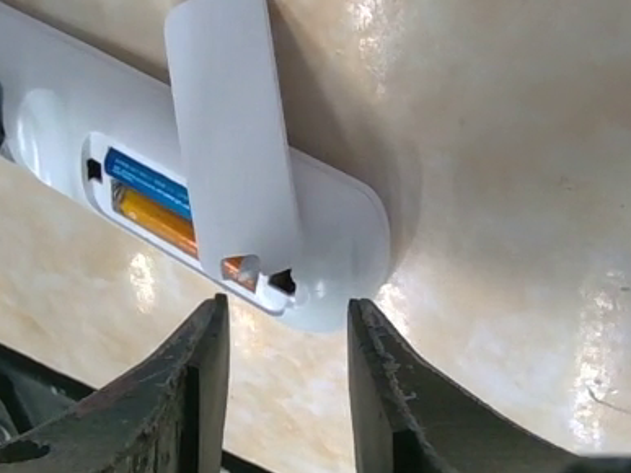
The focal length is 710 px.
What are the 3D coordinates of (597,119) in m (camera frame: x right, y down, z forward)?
(0.049, -0.020, 0.123)

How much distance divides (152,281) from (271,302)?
0.083 m

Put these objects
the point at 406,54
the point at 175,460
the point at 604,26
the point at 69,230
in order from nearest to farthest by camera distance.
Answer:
the point at 175,460 → the point at 604,26 → the point at 406,54 → the point at 69,230

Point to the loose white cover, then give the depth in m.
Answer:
[232, 136], 0.146 m

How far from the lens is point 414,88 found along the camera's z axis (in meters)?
0.138

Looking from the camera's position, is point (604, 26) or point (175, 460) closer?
point (175, 460)

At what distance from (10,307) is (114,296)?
81mm

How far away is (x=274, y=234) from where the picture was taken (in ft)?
0.476

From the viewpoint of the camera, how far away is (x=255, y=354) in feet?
0.729

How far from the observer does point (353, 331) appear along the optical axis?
5.40 inches

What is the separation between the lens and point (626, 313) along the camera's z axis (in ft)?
0.470

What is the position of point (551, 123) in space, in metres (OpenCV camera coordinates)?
(0.043, -0.021, 0.128)

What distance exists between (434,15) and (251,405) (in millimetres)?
156

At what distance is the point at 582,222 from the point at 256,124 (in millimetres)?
67

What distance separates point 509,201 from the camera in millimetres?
142

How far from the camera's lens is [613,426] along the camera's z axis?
0.532 ft

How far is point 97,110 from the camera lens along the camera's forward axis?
165 millimetres

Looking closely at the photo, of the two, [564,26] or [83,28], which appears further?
[83,28]
